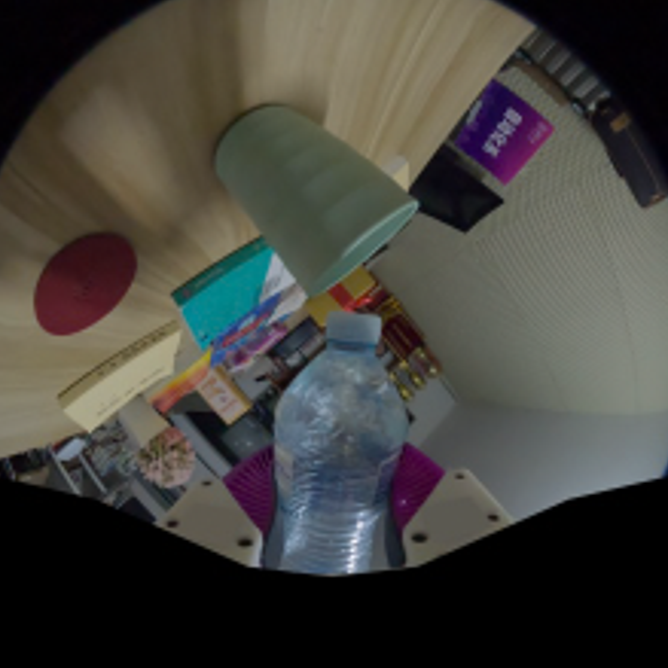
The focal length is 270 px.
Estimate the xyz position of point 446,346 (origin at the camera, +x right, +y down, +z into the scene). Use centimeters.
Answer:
(140.7, 15.2, 312.2)

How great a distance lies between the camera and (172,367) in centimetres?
36.6

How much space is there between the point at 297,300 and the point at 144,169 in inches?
23.71

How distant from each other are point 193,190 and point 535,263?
77.05 inches

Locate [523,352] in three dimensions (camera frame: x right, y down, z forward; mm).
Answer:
(1738, 168, 1991)

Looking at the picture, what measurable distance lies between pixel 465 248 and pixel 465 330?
103.7 cm

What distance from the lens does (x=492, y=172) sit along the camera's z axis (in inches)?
45.76

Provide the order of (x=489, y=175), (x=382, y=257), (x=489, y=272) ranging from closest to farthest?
(x=489, y=175), (x=489, y=272), (x=382, y=257)

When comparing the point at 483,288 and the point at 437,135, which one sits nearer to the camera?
the point at 437,135

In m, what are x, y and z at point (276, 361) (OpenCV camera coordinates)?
(-0.684, 0.324, 3.089)

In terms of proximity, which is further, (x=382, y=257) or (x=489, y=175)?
(x=382, y=257)

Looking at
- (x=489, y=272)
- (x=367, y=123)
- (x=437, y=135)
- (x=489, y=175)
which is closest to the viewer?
(x=367, y=123)

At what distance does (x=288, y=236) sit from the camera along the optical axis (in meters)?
0.13

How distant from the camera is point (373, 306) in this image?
3466mm

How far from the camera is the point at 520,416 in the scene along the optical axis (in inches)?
93.84

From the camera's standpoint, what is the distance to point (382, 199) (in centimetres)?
11.1

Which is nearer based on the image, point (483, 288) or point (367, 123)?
point (367, 123)

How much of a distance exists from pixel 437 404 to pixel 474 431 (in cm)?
87.3

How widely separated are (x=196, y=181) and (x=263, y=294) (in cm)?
29.8

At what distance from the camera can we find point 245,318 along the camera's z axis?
1.530 feet

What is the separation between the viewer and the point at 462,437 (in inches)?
118.23

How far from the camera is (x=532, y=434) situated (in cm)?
201.0

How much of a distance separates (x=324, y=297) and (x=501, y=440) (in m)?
2.80
